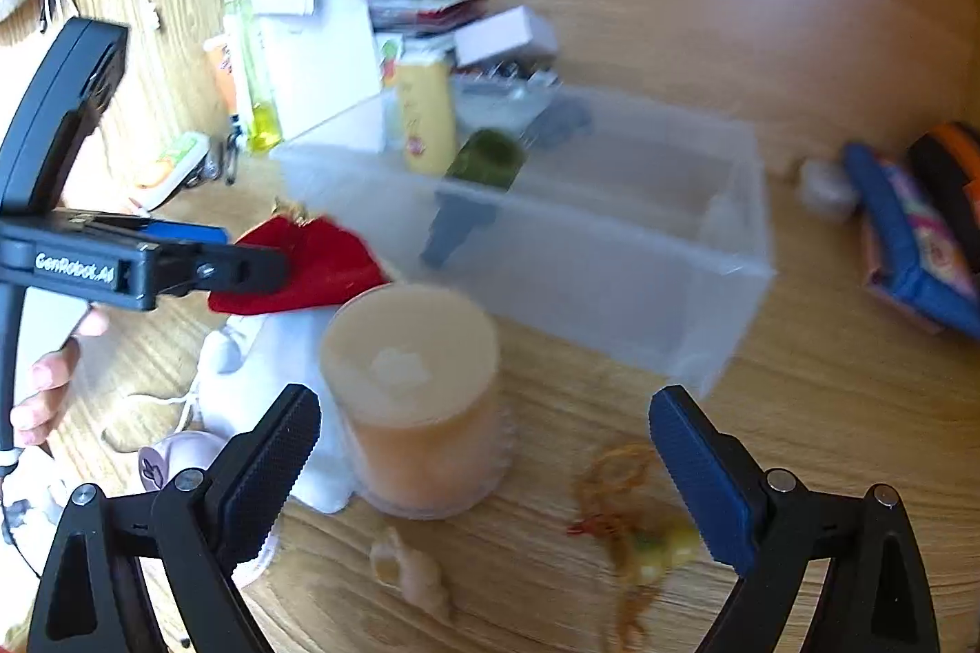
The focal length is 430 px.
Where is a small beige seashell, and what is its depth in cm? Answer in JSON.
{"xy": [403, 569], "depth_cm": 11.5}
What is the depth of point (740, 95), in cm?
31.2
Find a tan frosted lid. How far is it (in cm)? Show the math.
Location: (406, 354)
Edge pixels: (320, 355), (499, 355)
Apparent size = 499 − 320 = 179 px
True size ≈ 5.2 cm
Depth = focal length × true size ÷ apparent size = 430 × 5.2 ÷ 179 = 12.5 cm
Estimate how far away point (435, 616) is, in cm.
11.1
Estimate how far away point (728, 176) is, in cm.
24.9
